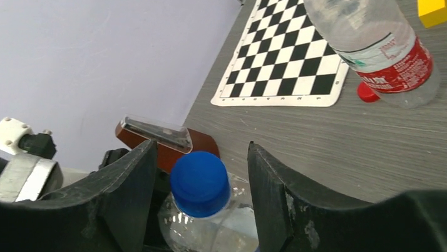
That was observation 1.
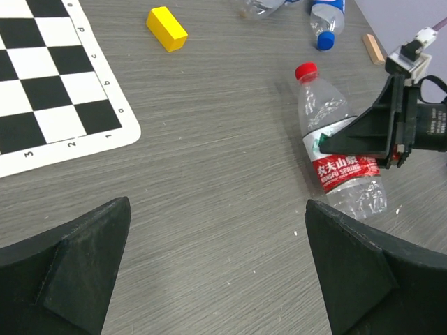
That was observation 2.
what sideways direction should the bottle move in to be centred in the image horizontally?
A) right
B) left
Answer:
B
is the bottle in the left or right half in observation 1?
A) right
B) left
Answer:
A
